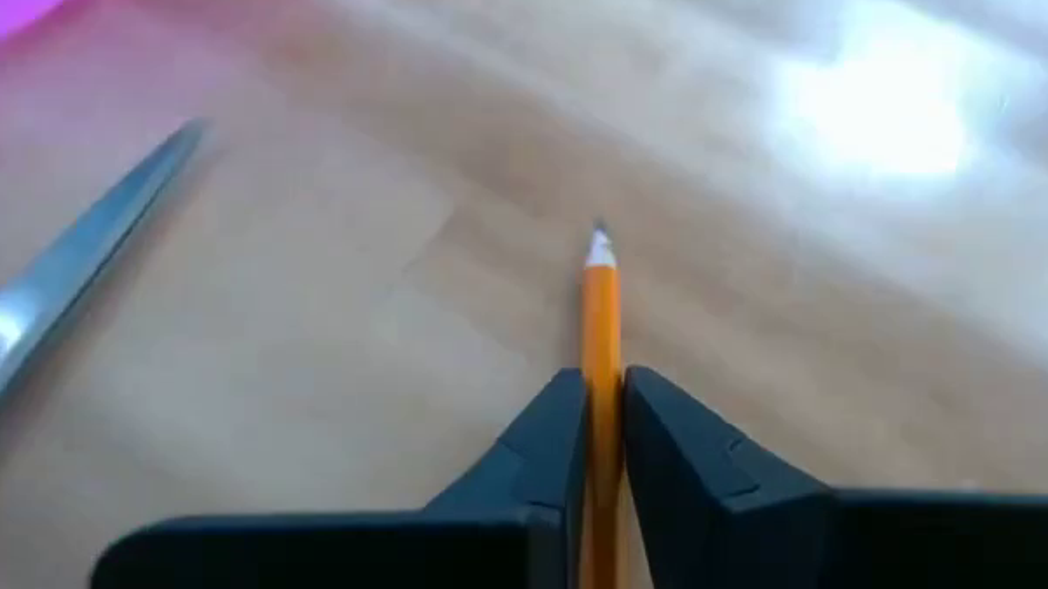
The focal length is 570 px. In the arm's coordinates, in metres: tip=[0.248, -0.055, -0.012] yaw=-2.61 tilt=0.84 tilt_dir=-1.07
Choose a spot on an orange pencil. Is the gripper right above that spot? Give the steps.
Orange pencil: at (600, 309)
Where the gripper would land: (593, 414)
Error right in the image: about 0.002 m
Error up in the image: about 0.021 m
Image right, in the arm's axes = (cos(yaw), sin(yaw)) = (cos(-2.61), sin(-2.61)) = (-0.862, -0.507)
Image up, in the arm's axes = (-sin(yaw), cos(yaw)) = (0.507, -0.862)
Move = error right * image right + error up * image up = 0.002 * (-0.862, -0.507) + 0.021 * (0.507, -0.862) = (0.009, -0.019) m
Target = tip + move = (0.248, -0.055) + (0.009, -0.019) = (0.257, -0.074) m
Distance to move = sqrt(0.009^2 + (-0.019)^2) = 0.021 m
Lined up (within 0.02 m)? 0.021 >= 0.02, so no
